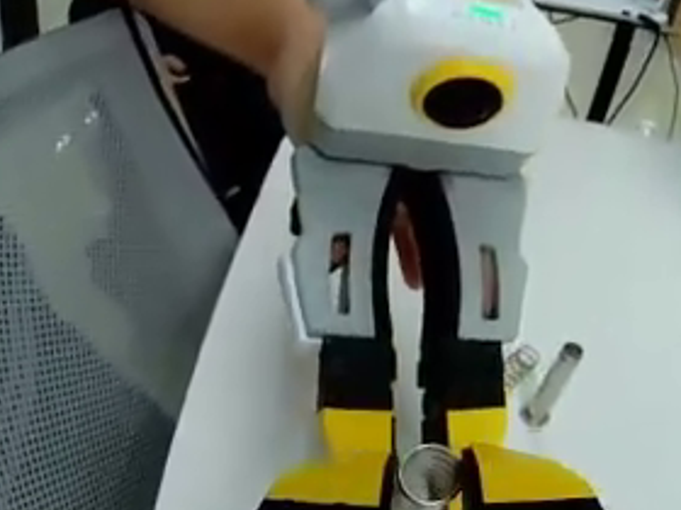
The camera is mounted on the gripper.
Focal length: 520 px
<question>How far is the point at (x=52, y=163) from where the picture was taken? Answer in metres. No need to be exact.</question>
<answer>0.22 m.</answer>
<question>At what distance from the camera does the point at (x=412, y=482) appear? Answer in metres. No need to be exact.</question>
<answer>0.12 m.</answer>
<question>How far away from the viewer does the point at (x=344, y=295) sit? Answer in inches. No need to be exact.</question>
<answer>6 in.</answer>
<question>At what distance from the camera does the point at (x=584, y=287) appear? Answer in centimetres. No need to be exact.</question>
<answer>35 cm.</answer>
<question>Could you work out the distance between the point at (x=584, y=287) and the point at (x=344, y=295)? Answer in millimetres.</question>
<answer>258 mm.</answer>
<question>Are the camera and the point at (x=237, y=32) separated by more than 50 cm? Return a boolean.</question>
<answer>False</answer>
